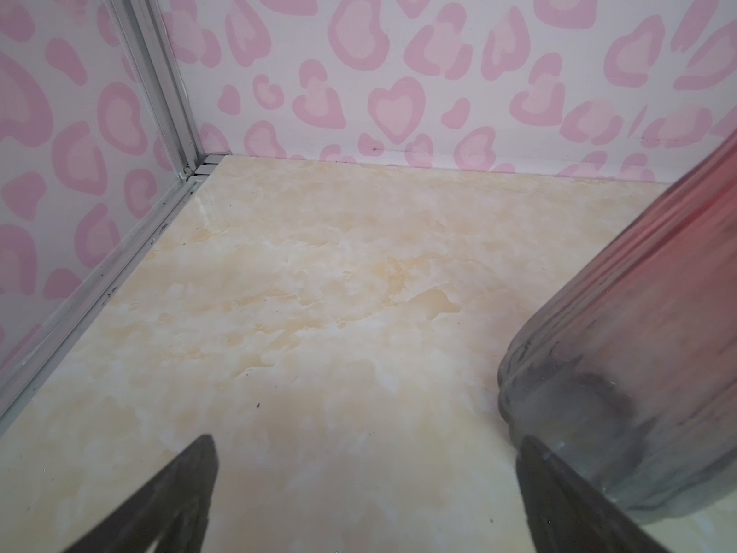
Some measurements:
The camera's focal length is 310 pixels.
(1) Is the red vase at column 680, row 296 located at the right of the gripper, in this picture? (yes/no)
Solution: Yes.
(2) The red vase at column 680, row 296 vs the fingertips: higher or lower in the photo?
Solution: The red vase at column 680, row 296 is higher in the photo.
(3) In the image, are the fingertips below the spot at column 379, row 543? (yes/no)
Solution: No.
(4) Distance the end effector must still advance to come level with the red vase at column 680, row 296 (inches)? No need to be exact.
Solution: The red vase at column 680, row 296 is 1 in ahead.
